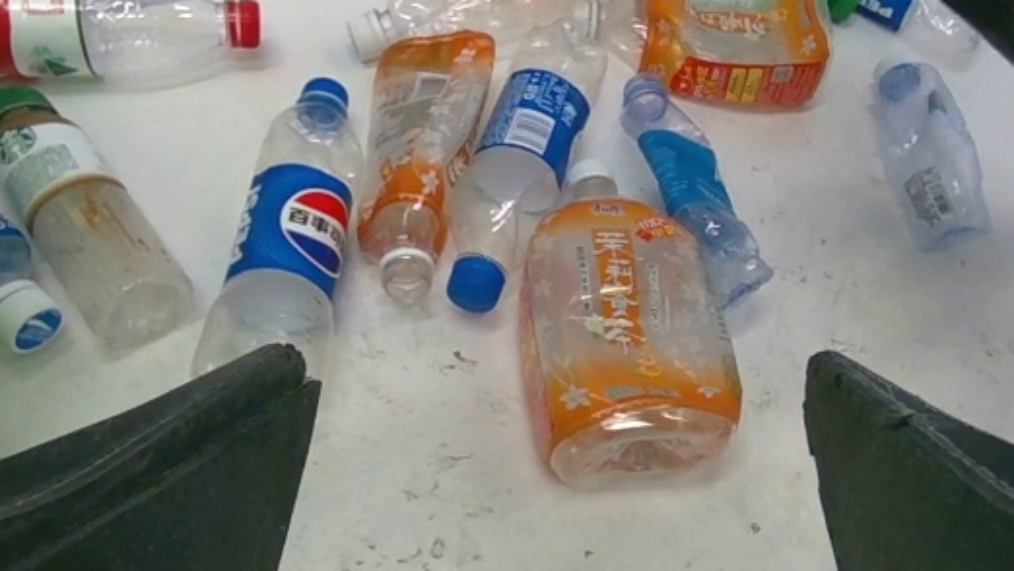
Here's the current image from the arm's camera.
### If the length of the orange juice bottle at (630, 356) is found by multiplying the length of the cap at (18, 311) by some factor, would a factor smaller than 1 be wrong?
yes

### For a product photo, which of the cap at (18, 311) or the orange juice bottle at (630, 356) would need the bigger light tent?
the orange juice bottle

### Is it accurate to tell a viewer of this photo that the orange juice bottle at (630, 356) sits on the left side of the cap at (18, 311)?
no

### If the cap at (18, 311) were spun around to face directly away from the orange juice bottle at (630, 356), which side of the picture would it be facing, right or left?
left

